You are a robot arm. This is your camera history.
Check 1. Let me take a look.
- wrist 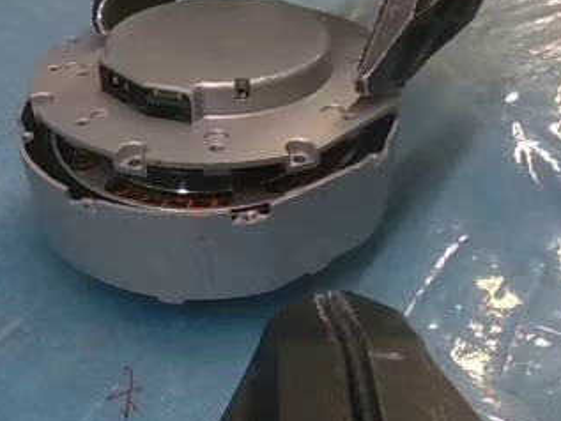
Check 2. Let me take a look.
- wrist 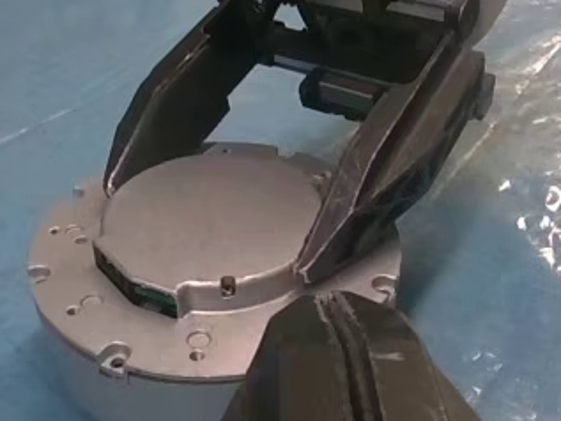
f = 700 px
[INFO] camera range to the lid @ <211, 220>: 174 millimetres
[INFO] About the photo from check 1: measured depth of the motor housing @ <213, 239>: 149 millimetres
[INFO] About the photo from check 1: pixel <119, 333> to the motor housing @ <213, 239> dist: 41 millimetres
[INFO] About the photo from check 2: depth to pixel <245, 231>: 170 millimetres
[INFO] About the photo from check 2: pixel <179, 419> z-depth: 154 millimetres
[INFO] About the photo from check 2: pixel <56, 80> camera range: 358 millimetres
